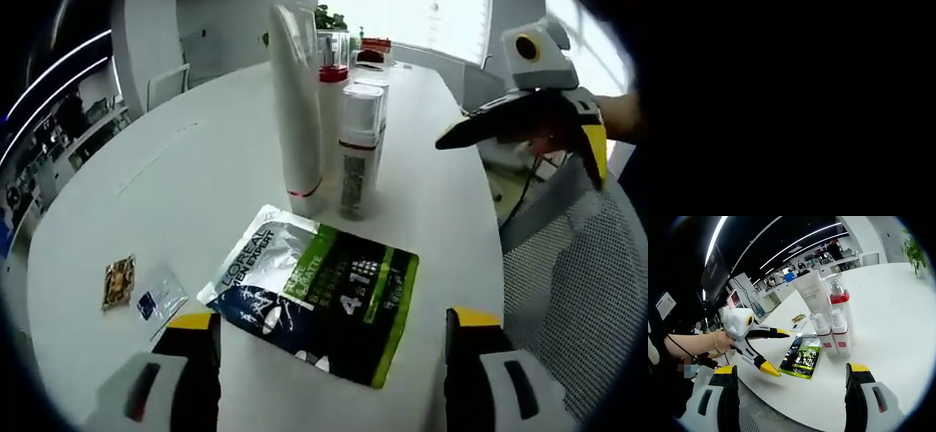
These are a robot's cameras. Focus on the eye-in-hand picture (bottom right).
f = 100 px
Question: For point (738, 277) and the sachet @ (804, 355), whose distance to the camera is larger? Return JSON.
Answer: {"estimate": "point (738, 277)"}

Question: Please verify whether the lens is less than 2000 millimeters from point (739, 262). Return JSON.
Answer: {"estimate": false}

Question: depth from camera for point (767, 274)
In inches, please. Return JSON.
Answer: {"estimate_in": 198.4}

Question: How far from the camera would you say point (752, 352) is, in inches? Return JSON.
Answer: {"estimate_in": 8.0}

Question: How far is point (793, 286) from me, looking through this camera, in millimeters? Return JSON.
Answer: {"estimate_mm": 2626}

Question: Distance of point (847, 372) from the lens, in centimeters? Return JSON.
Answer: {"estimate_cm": 8.5}

